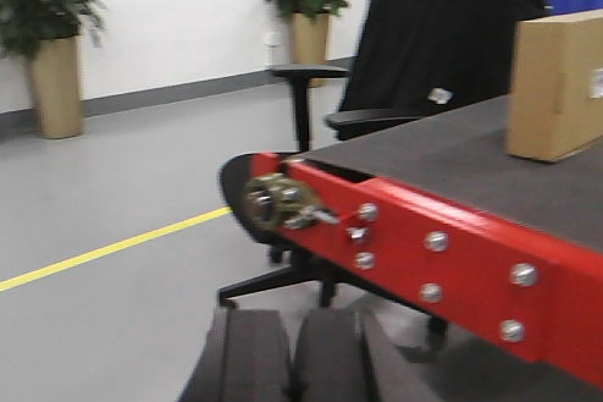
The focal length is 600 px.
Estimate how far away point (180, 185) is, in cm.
280.7
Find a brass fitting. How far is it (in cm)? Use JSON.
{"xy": [275, 199], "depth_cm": 72.0}
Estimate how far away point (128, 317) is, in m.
1.811
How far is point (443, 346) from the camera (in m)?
1.677
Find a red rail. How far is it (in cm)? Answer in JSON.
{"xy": [476, 271], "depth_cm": 56.6}
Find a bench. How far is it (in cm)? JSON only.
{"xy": [476, 154], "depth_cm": 79.3}
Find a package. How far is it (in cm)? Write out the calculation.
Pixel: (575, 80)
Endpoints: (566, 157), (582, 13)
Span in pixels = √((582 − 566)² + (157 − 13)²) = 145 px
Real span ≈ 17.8 cm
Depth = focal length × real span / span in pixels = 600 × 17.8 / 145 = 73.7 cm
